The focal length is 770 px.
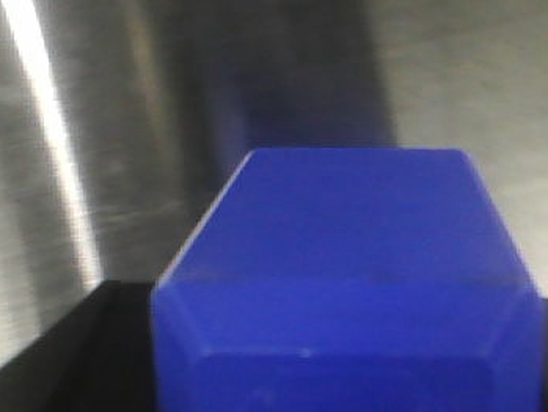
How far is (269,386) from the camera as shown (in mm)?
78

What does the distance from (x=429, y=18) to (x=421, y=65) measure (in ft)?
0.038

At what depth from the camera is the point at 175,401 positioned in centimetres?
8.2

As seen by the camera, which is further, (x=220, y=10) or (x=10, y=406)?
(x=220, y=10)

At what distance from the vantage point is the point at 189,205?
0.194 metres

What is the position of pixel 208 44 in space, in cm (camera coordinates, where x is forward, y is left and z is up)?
(18.6, 1.6, 3.9)

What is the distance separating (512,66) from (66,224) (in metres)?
0.117

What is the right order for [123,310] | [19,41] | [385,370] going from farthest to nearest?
1. [19,41]
2. [123,310]
3. [385,370]

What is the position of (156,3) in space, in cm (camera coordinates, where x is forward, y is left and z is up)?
(18.4, 2.8, 4.8)

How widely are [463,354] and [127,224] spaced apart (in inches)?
5.23

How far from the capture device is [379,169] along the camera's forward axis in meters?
0.119

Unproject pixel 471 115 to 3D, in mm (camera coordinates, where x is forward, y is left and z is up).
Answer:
(193, -50, 23)

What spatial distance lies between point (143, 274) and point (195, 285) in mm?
117

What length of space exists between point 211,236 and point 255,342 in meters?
0.022

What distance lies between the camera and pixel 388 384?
0.249 feet

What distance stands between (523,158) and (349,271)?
0.411 ft

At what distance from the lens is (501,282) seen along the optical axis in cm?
8.0

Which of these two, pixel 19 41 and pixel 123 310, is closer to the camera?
pixel 123 310

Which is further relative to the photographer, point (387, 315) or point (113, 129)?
point (113, 129)

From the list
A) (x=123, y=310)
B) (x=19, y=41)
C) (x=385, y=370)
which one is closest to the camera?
(x=385, y=370)

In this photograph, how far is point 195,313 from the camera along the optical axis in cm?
8.0

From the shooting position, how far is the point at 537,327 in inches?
3.13

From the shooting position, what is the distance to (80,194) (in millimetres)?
192
